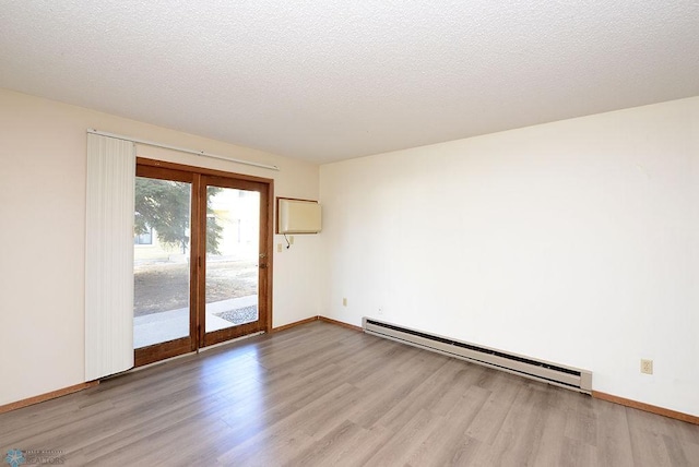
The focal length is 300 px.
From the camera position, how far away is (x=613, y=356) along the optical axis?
8.50ft

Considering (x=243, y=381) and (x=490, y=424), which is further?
(x=243, y=381)

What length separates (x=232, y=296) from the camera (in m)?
3.88

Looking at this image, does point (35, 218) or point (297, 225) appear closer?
point (35, 218)

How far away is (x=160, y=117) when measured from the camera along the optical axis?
2859 millimetres

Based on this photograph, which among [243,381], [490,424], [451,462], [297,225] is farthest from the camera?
[297,225]

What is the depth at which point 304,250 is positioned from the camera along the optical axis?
15.4 feet

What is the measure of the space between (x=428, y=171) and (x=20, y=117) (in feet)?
12.6

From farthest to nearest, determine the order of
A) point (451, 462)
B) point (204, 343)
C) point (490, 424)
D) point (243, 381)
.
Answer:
point (204, 343) > point (243, 381) > point (490, 424) > point (451, 462)

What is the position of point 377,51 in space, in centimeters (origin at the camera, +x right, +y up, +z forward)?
(16, 107, 177)

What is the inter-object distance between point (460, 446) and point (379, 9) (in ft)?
8.71

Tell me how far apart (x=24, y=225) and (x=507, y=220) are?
4327mm

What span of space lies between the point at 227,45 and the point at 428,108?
5.35 ft

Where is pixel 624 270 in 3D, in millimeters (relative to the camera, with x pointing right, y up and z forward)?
(2341, -312, 2549)

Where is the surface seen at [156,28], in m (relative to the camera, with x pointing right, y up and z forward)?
(-1.02, 1.08, 1.58)

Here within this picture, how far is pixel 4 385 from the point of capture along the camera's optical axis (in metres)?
2.33

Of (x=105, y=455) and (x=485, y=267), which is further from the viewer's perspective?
(x=485, y=267)

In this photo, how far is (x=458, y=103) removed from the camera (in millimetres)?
2461

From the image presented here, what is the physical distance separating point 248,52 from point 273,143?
6.31ft

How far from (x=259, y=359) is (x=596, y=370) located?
129 inches

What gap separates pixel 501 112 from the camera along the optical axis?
8.70 ft

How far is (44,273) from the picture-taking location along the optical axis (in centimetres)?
250

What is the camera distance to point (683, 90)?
85.9 inches
